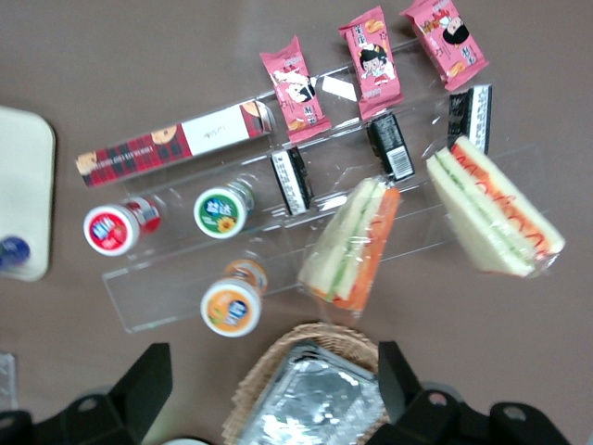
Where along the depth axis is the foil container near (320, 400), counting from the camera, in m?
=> 0.541 m.
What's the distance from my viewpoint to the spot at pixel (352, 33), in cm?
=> That's 44.2 cm.
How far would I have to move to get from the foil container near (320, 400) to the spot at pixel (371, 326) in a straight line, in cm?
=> My estimate is 14.0 cm.
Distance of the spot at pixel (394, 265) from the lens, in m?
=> The camera is 0.566 m from the spot at pixel (394, 265).
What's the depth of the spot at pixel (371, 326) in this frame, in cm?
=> Its depth is about 58.9 cm.
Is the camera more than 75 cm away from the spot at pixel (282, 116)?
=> no
